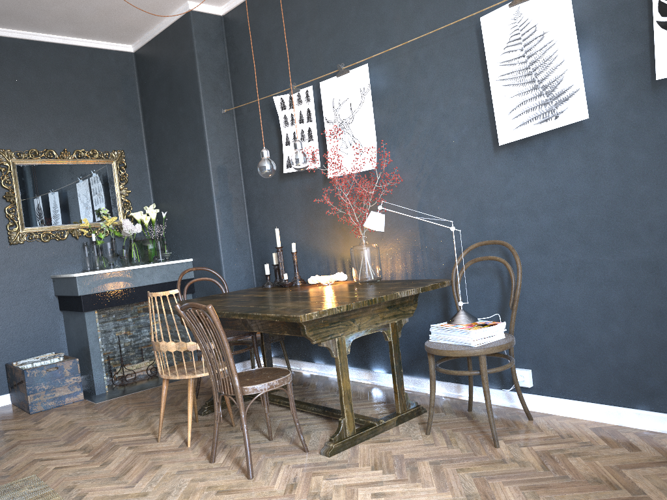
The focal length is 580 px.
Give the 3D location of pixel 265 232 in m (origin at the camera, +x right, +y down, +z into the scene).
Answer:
(-0.56, -0.22, 4.71)

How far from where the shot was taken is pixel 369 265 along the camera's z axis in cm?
346

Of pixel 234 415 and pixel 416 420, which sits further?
pixel 234 415

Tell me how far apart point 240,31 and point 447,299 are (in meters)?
2.79

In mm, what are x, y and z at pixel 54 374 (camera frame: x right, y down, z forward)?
(-2076, 854, 4297)

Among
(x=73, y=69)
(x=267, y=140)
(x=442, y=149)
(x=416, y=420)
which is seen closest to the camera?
(x=416, y=420)

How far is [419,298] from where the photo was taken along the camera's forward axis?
358 centimetres

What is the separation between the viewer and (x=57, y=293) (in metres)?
4.80

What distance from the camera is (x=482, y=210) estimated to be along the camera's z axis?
317cm

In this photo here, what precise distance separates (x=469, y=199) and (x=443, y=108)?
54 centimetres

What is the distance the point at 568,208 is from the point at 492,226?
44 centimetres

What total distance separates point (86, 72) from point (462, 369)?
13.5 ft

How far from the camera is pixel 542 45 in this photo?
8.91ft

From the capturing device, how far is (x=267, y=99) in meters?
4.48

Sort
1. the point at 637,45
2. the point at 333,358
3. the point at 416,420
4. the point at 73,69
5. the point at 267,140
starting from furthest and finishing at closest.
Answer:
the point at 73,69
the point at 267,140
the point at 333,358
the point at 416,420
the point at 637,45

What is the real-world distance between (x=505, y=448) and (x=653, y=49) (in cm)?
185

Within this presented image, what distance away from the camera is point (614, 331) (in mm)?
2721

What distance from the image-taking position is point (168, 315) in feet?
17.4

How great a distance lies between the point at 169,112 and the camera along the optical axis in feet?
16.6

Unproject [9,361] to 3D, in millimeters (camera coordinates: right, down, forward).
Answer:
(-2596, 816, 4626)

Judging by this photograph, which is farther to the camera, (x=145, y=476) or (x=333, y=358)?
(x=333, y=358)

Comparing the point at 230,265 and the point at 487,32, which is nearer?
the point at 487,32

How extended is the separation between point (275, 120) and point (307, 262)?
3.66ft
